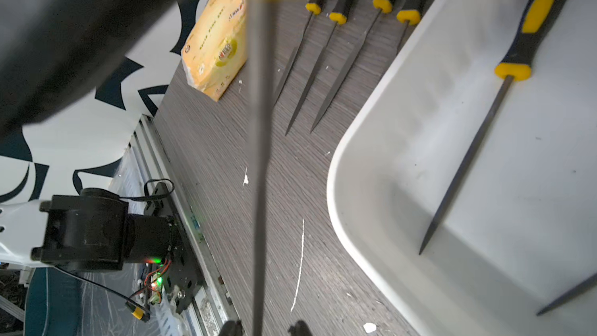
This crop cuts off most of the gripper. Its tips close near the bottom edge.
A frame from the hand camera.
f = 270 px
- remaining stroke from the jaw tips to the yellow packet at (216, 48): 31.4 centimeters
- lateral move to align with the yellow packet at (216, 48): Left: 7.1 centimeters
